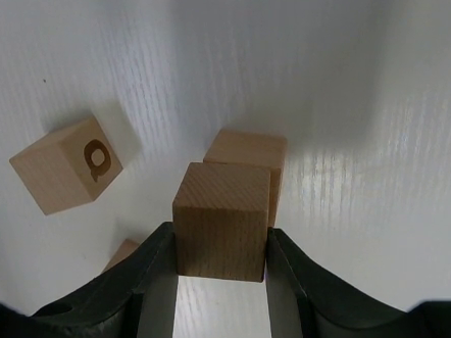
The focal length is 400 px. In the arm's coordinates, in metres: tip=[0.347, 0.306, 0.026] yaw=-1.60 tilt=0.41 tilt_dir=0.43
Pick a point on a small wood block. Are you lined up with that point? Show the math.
Small wood block: at (234, 147)
Where the gripper would land: (219, 236)
Offset right in the image ≈ 0.001 m
Offset up in the image ≈ 0.025 m
Image right, in the arm's axes = (cos(yaw), sin(yaw)) = (cos(-1.60), sin(-1.60)) = (-0.029, -1.000)
Image up, in the arm's axes = (-sin(yaw), cos(yaw)) = (1.000, -0.029)
Move = offset right × image right + offset up × image up = 0.001 × (-0.029, -1.000) + 0.025 × (1.000, -0.029) = (0.025, -0.002) m
Target = tip + move = (0.347, 0.306) + (0.025, -0.002) = (0.372, 0.304) m
Length of the move = √(0.025² + (-0.002)²) = 0.025 m
Lined up (within 0.02 m)? 0.025 ≥ 0.02, so no
